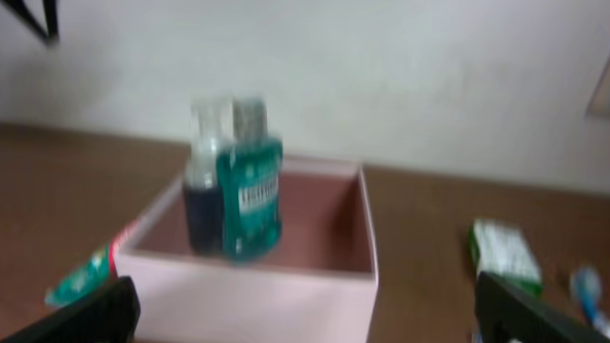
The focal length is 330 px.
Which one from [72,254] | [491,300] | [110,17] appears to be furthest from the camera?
[110,17]

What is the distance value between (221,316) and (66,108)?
68.2 cm

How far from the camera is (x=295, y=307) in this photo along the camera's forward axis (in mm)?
239

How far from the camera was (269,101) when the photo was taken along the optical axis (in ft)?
2.02

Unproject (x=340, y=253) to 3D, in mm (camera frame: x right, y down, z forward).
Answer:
(41, 96, 391)

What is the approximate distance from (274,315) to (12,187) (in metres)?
0.49

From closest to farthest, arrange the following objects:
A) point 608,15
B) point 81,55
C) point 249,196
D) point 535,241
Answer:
point 249,196
point 535,241
point 608,15
point 81,55

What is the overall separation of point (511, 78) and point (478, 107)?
6.2 centimetres

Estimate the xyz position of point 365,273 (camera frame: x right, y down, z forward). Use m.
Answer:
(0.050, 0.086, 0.280)

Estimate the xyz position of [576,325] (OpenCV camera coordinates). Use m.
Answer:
(0.054, 0.030, 0.066)

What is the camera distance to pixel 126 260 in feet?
0.77

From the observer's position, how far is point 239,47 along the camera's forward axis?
582 millimetres

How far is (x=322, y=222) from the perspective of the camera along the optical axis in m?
0.43

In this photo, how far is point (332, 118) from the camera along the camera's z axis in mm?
608

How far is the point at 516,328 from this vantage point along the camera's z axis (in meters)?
0.08

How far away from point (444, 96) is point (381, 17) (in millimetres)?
163

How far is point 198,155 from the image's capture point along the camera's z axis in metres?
0.34

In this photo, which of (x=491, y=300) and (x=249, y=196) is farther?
(x=249, y=196)

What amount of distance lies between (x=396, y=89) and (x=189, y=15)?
1.245 feet

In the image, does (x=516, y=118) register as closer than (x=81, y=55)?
Yes

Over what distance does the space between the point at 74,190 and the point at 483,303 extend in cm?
55.7

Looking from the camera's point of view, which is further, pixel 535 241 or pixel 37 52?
pixel 37 52

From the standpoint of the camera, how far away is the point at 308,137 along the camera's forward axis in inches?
24.88
